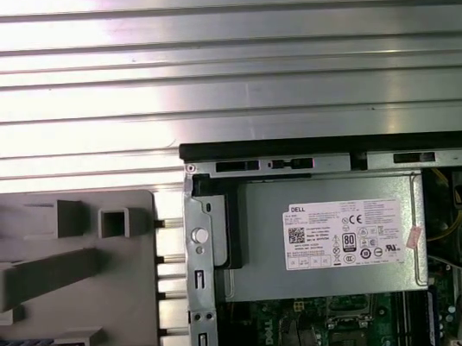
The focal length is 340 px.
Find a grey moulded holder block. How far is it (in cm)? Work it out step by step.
Position in the image: (125, 222)
Edge pixels: (98, 223), (146, 221)
Size in pixels = √((146 − 98)² + (223 − 221)²) = 48 px
Physical size ≈ 4.7 cm
Distance = focal length × physical size / size in pixels = 340 × 4.7 / 48 = 33.3 cm
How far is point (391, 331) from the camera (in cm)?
36.1
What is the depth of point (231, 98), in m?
0.384
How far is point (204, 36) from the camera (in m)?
0.385
